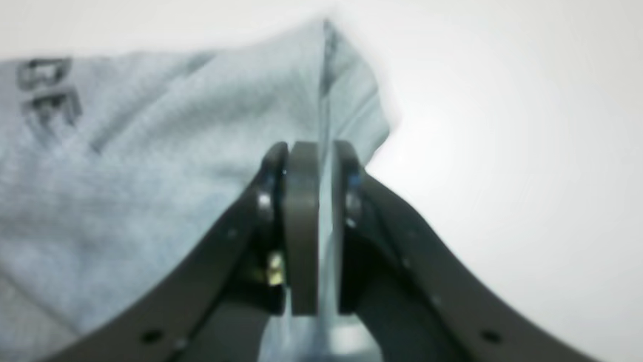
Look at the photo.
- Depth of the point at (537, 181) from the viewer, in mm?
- 181 millimeters.
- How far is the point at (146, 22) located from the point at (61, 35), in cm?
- 5.7 centimeters.
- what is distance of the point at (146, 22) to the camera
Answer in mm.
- 242 millimeters.
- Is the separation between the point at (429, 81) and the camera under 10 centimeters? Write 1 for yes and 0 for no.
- 0
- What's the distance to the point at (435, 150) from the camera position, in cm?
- 19.5 centimeters.
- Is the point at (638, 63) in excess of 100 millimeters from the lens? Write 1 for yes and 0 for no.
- 1
